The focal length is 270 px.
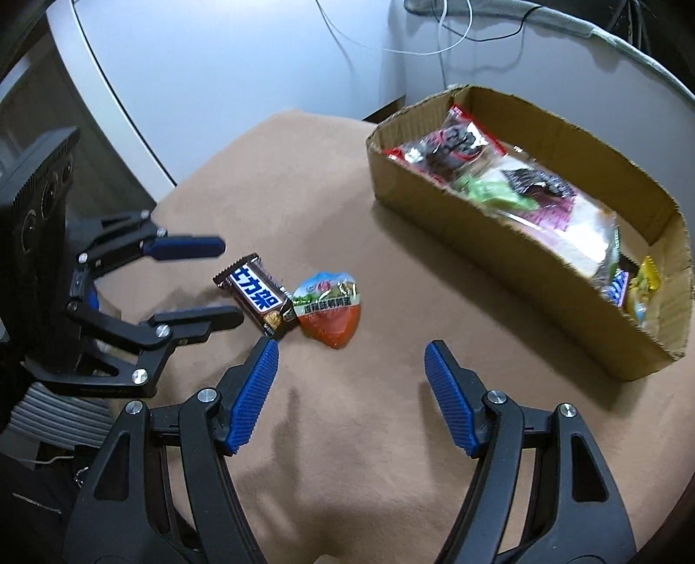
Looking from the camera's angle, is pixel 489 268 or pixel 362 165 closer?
pixel 489 268

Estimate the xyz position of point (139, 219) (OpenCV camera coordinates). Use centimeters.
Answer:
(-15.3, -4.0, 14.8)

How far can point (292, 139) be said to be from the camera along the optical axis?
0.318 m

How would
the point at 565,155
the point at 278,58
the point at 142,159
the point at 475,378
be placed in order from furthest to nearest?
the point at 278,58 > the point at 142,159 > the point at 565,155 > the point at 475,378

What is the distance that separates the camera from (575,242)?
0.391 feet

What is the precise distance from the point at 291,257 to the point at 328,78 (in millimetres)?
448

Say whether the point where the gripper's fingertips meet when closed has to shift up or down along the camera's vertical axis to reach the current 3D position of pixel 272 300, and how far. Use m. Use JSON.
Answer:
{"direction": "up", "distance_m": 0.020}

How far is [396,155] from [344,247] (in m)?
0.079

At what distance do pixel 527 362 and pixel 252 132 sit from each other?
17.74 inches

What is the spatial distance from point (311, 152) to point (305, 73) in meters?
0.258

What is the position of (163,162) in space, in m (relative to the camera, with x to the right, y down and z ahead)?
(-0.280, -0.167, 0.305)

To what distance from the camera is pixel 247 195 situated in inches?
10.54

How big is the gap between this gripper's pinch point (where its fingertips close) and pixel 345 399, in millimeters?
40

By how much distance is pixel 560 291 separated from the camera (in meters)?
0.110

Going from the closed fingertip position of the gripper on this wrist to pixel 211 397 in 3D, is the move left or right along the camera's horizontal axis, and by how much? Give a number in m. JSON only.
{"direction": "left", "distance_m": 0.044}

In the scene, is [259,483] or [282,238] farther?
[282,238]

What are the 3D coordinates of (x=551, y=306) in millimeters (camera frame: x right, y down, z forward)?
(122, 20, 127)

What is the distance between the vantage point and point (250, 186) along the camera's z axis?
276 millimetres

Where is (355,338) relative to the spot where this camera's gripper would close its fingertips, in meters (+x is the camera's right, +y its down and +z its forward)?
(0.002, 0.004, 0.035)

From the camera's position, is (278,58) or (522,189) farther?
(278,58)

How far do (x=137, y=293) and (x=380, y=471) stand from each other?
11.27 inches

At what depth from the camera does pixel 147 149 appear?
273mm

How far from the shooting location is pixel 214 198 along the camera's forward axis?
281mm

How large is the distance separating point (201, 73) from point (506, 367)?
48.8cm

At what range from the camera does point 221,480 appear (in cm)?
4.2

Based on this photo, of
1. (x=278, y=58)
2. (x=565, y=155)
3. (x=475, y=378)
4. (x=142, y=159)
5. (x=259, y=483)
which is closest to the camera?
(x=475, y=378)

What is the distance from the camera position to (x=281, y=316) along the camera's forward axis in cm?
16.4
